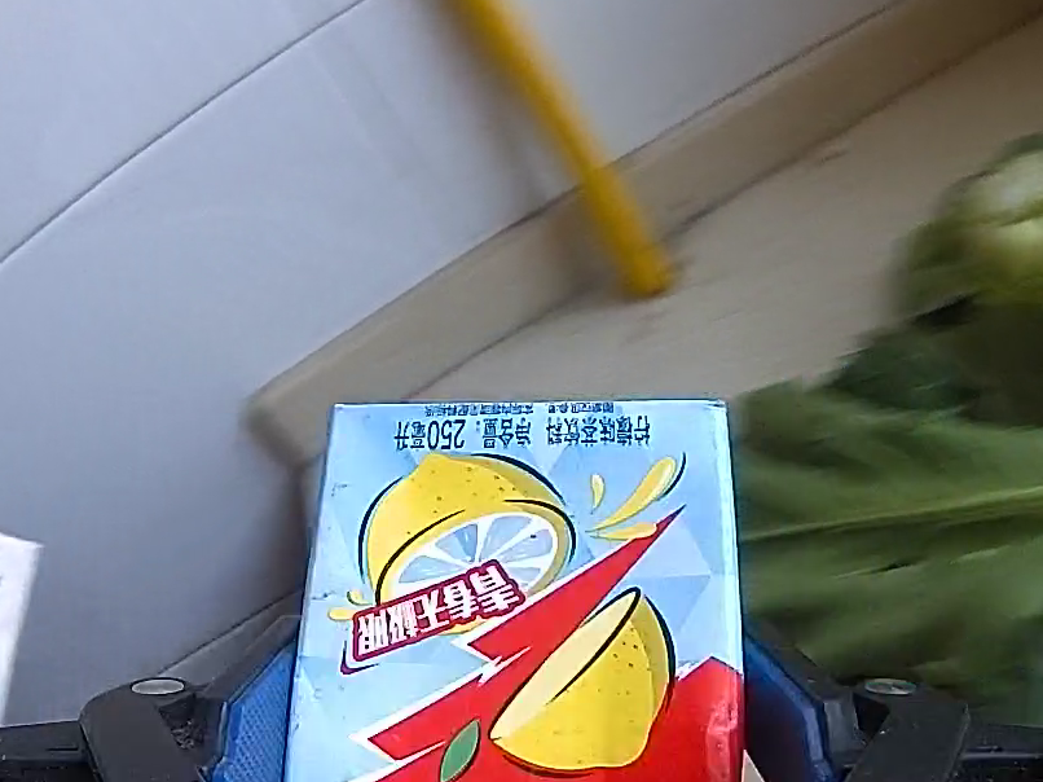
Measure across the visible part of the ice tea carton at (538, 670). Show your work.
Physical size ≈ 5.8 cm
Edge pixels: (295, 674), (739, 668)
Size in pixels = √((739 − 295)² + (674 − 668)²) = 444 px
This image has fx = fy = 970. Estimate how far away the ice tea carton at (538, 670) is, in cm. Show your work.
Depth = focal length × physical size / size in pixels = 970 × 5.8 / 444 = 12.7 cm
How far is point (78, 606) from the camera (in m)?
0.49
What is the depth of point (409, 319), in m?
0.44
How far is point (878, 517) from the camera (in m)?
0.26
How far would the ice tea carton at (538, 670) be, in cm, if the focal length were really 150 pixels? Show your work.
Depth = focal length × physical size / size in pixels = 150 × 5.8 / 444 = 2.0 cm
